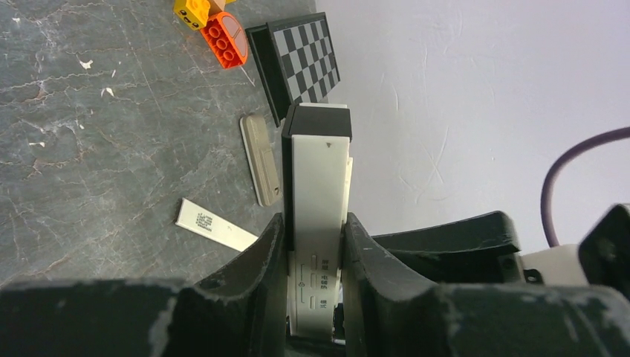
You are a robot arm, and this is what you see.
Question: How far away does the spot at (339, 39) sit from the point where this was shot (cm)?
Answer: 81.7

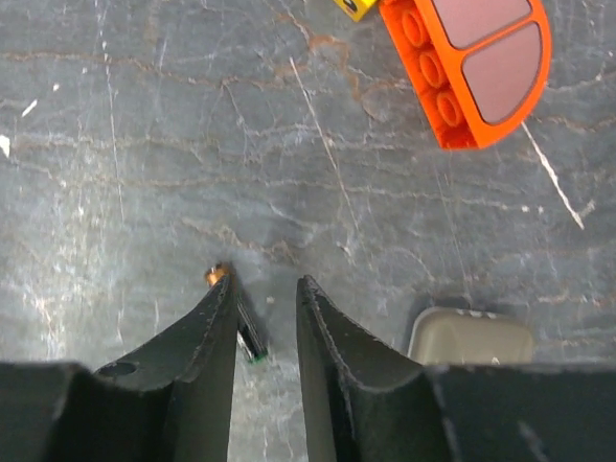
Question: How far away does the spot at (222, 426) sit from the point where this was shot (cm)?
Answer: 9.5

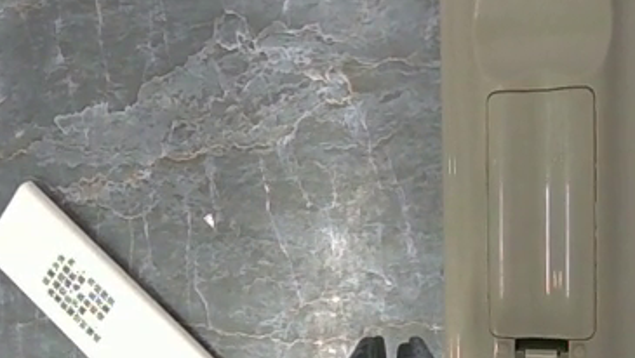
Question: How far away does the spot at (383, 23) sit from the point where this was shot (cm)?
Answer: 20.4

